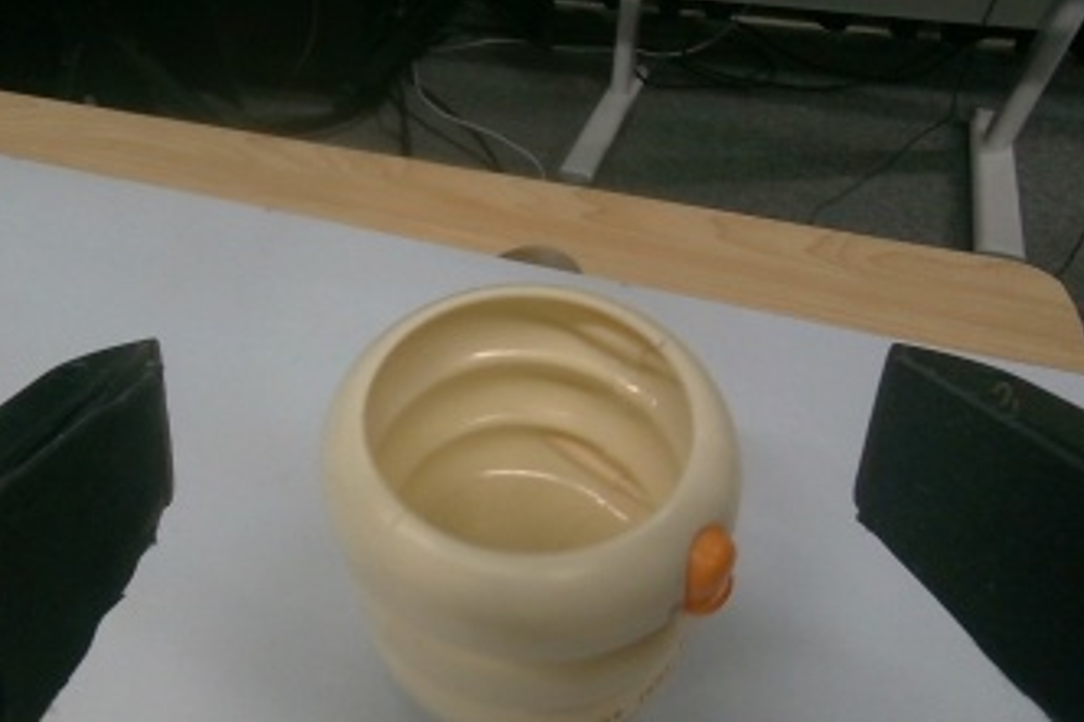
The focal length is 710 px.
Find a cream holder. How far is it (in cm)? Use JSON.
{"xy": [533, 452], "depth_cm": 21.4}
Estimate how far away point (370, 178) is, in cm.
45.5
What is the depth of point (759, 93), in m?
1.687
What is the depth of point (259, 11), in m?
1.435
